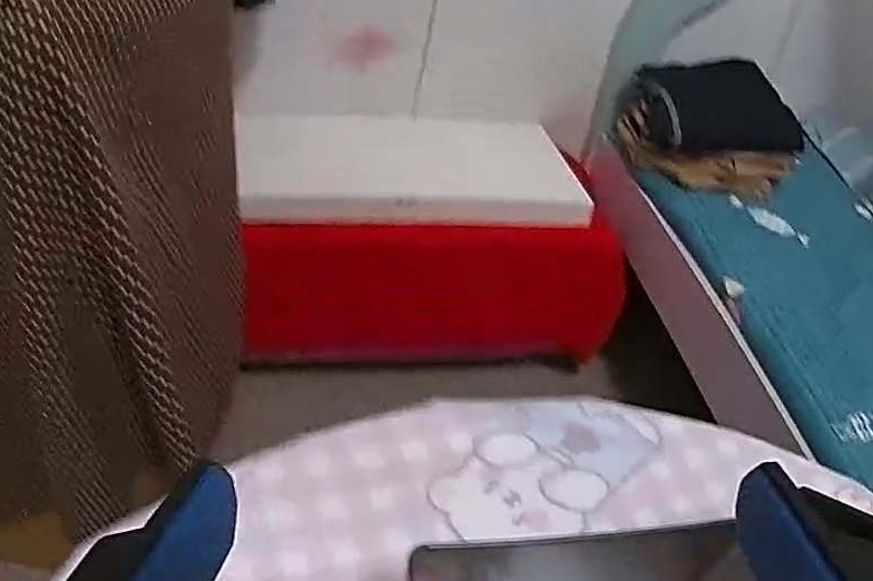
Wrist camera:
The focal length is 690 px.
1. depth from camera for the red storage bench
44.9 inches
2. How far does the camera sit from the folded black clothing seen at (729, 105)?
46.9 inches
